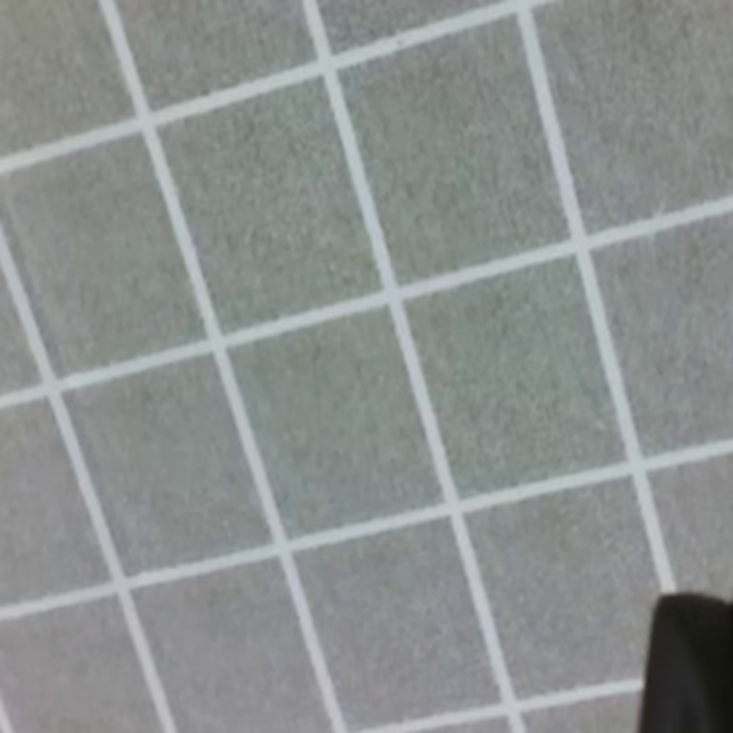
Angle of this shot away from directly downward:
15°
